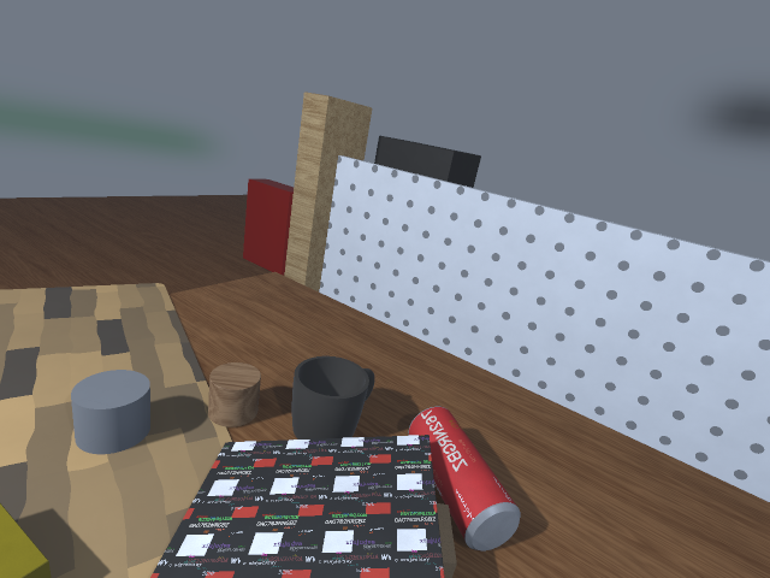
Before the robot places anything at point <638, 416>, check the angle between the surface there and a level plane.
Roughly 90°.
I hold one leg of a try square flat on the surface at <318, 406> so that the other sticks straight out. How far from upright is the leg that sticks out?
Roughly 88°.
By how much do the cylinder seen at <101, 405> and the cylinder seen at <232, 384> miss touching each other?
Roughly 5 cm.
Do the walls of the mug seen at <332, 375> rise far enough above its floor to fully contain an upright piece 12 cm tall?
No.
